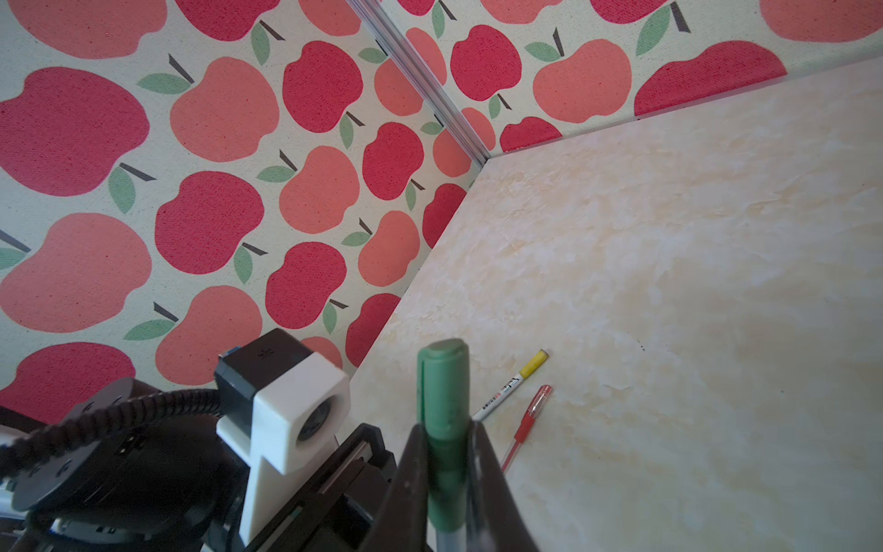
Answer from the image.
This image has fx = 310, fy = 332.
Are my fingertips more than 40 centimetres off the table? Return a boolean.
False.
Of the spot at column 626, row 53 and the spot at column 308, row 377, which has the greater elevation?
spot at column 308, row 377
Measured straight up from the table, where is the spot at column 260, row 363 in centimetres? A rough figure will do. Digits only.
30
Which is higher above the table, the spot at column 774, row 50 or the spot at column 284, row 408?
spot at column 284, row 408
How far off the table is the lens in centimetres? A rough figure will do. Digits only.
34
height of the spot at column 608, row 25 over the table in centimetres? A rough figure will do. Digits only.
14
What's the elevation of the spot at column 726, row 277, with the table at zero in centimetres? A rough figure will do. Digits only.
0
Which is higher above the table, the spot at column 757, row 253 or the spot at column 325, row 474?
spot at column 325, row 474
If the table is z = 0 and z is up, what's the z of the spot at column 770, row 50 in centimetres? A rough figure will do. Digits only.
2
